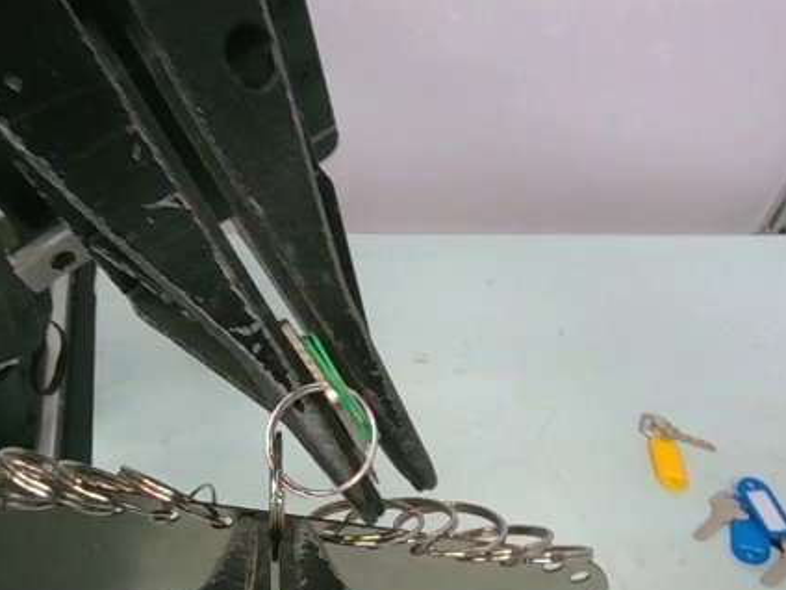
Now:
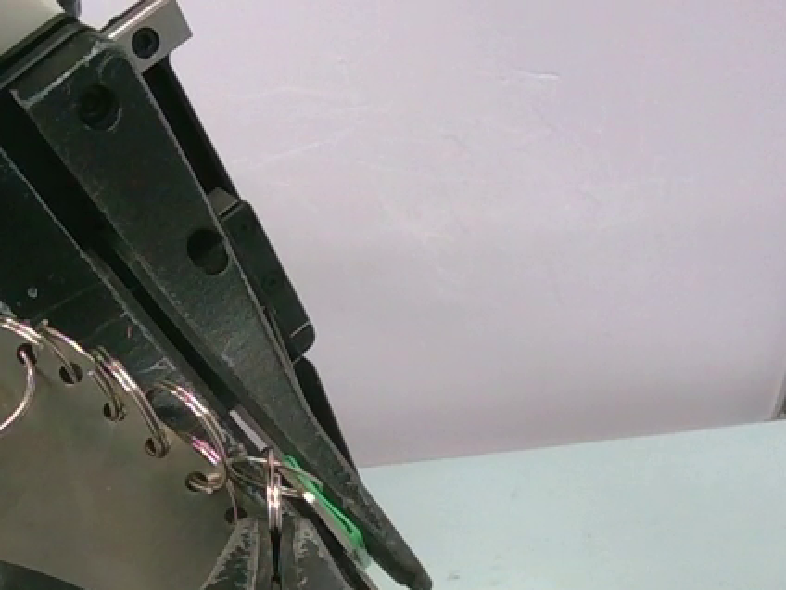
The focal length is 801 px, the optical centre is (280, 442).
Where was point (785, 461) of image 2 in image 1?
[764, 278]
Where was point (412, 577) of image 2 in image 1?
moved
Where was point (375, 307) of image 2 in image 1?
[373, 49]
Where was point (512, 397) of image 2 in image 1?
[502, 176]
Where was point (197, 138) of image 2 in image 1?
moved
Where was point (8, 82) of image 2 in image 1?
moved
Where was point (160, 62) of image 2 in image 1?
moved
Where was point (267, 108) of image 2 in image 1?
out of view
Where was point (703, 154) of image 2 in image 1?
out of view
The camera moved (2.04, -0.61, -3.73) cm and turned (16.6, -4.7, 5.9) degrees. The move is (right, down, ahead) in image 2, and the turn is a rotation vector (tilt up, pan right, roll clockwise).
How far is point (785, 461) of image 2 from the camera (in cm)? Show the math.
Same point in image 1: (764, 278)
Lens distortion: small
Without the rotation = (764, 278) rotated by (-16.6, 4.7, -5.9) degrees = (836, 456)
Disparity in x = 836 - 785 = 51 px
Pixels from centre = 836 - 280 = 556 px
Depth = (focal length * move right - pixels from centre * move ahead) / disparity = (801 * 2.04 - 556 * (-3.73)) / 51 = (1634.04 - (-2073.88)) / 51 = 3707.92 / 51 = 72.7 cm
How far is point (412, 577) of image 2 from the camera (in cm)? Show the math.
Same point in image 1: it moved, so can't triangulate
Estimated depth: about 16.3 cm
